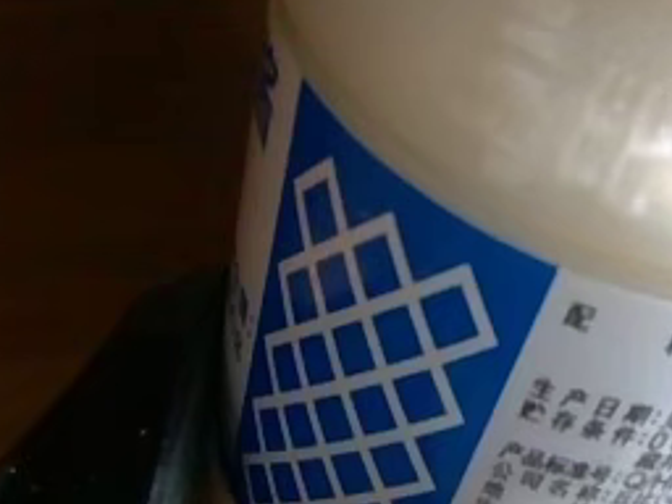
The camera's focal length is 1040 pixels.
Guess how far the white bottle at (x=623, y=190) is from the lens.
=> 5.7 centimeters
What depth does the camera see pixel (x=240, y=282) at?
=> 8.5 centimeters
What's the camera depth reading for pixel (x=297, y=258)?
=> 7.4 centimeters
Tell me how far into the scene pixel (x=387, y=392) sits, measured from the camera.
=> 7.2 centimeters
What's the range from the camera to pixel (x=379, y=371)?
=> 7.2 centimeters
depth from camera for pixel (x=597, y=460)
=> 6.9 centimeters
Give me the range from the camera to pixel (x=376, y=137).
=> 6.3 centimeters
